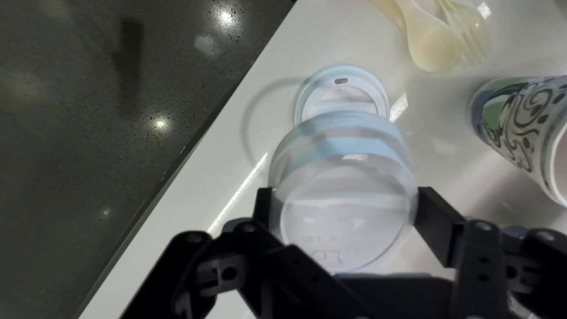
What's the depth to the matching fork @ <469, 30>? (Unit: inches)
10.5

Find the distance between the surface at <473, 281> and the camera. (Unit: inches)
3.3

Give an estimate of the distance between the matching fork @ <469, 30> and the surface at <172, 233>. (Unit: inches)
13.5

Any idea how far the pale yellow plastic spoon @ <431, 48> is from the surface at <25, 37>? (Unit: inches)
55.1

